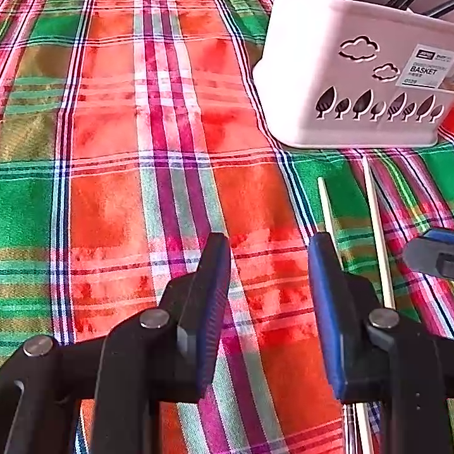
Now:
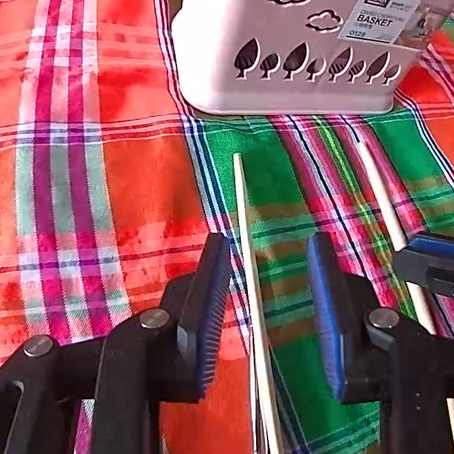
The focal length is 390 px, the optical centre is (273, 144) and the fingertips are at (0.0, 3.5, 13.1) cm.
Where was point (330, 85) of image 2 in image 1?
[388, 123]
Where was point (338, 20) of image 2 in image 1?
[396, 71]
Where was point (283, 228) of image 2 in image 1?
[357, 235]
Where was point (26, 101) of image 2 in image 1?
[142, 133]
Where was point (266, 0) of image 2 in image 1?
[343, 57]
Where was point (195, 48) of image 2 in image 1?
[282, 94]
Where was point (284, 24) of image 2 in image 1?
[355, 76]
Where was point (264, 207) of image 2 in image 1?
[343, 219]
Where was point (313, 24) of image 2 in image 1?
[377, 75]
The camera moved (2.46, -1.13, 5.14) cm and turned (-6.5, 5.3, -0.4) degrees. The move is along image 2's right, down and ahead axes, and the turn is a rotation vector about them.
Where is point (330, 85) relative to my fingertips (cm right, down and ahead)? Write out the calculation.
Same point in image 1: (388, 123)
Lens distortion: too large to triangulate
Estimated depth: about 23.1 cm
Right of the camera: about 3.5 cm
Down from the camera: about -3.6 cm
Offset = (right, down, depth) - fingertips = (3.5, -3.6, 23.1) - (0.0, 3.5, 13.1) = (3.5, -7.1, 10.0) cm
Between the fingers? no
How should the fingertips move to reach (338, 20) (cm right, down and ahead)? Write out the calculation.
Same point in image 1: (396, 71)
Lens distortion: too large to triangulate
Estimated depth: about 19.1 cm
Right of the camera: about 3.4 cm
Down from the camera: about -6.4 cm
Offset = (right, down, depth) - fingertips = (3.4, -6.4, 19.1) - (0.0, 3.5, 13.1) = (3.4, -9.9, 6.0) cm
Between the fingers? no
